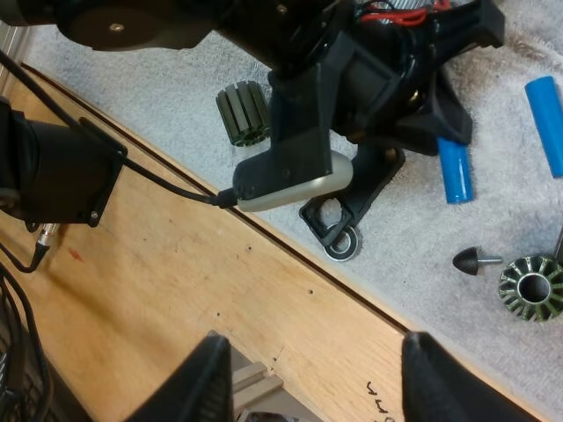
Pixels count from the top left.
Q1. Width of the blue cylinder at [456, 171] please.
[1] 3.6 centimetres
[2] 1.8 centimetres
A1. 2

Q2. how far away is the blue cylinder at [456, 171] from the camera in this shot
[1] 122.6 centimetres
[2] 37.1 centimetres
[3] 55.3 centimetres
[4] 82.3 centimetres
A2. 2

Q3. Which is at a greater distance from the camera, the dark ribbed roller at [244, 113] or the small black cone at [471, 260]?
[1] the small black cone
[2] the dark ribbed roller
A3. 2

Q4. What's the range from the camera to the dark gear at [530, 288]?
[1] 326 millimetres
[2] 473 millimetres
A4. 1

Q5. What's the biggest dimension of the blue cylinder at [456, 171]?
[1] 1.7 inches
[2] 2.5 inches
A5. 1

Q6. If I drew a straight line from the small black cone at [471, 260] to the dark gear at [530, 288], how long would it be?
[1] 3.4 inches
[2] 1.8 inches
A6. 2

